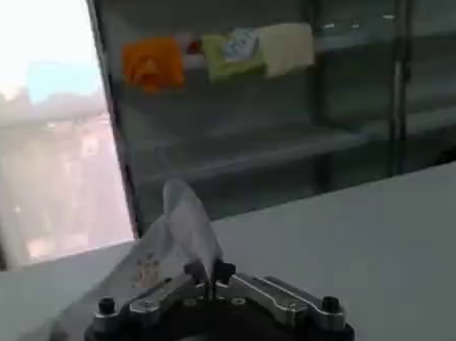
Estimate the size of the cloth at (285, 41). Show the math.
Real span ≈ 15.1 cm
Edge pixels: (282, 24), (292, 70)
Span in the image = √((292 - 282)² + (70 - 24)²) = 47 px
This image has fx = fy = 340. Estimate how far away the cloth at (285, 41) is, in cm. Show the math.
Distance = focal length × real span / span in the image = 340 × 15.1 / 47 = 109.2 cm
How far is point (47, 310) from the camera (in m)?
0.439
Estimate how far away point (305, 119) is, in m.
1.607
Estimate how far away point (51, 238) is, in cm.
171.0
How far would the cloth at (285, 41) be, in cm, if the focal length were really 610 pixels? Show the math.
Distance = focal length × real span / span in the image = 610 × 15.1 / 47 = 196.0 cm
